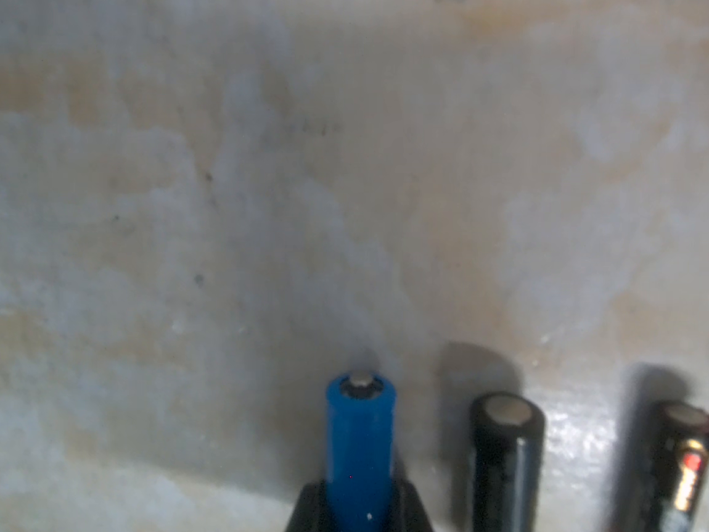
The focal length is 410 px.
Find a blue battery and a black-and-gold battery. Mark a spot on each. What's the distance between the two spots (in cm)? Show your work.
Blue battery: pixel (360, 396), depth ~ 8.2 cm
Black-and-gold battery: pixel (504, 416), depth ~ 7.8 cm
Gap in the image plane ~ 2.7 cm
Depth gap = 8.2 - 7.8 = 0.4 cm
Distance = sqrt(gap in the image plane**2 + depth gap**2) = sqrt(2.7**2 + 0.4**2) = 2.7 cm
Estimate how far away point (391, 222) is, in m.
0.079
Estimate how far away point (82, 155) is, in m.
0.084
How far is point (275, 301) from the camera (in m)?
0.086
